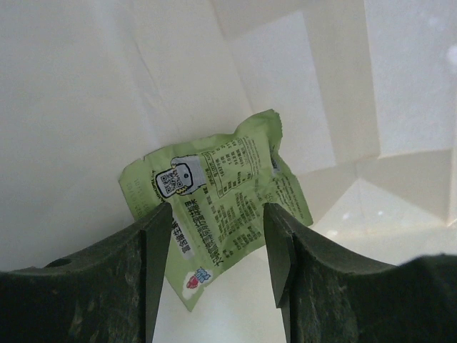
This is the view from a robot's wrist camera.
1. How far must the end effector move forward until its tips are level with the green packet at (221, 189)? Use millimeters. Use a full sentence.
Counting only the direction the gripper points, the green packet at (221, 189) is ahead of the jaw tips by 23 mm.
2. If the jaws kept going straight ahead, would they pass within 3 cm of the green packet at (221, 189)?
yes
